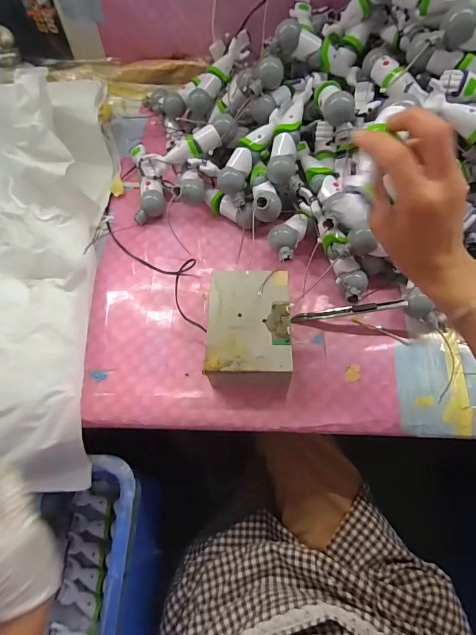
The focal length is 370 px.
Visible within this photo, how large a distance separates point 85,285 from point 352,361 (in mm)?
343

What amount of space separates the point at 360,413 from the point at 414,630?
0.246 metres

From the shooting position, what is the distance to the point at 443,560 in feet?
3.183

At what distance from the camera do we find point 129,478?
0.442 metres

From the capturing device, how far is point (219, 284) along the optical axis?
425mm

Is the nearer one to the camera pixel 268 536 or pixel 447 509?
pixel 268 536

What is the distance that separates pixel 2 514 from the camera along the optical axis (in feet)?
0.968

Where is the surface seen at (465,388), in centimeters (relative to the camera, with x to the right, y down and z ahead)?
(25.7, 8.0, 41.4)

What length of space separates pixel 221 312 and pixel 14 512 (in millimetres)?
253

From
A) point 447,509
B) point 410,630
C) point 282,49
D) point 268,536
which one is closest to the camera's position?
point 410,630

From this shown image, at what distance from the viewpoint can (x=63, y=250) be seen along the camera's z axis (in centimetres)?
47.2

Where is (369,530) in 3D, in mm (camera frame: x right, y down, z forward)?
(166, 268, 466)

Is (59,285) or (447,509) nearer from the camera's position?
(59,285)

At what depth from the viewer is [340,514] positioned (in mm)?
479

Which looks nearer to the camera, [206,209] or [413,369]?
[413,369]

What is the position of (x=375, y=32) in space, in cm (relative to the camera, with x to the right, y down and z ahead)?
(19.3, -40.0, 50.0)

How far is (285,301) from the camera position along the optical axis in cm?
40.7

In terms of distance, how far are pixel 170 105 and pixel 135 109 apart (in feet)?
0.397

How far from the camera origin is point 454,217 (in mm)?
283

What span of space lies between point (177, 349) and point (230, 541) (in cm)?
29.0

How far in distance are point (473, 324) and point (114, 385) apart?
373mm

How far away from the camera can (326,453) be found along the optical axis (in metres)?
0.522

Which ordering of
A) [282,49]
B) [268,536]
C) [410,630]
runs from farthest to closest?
1. [268,536]
2. [282,49]
3. [410,630]
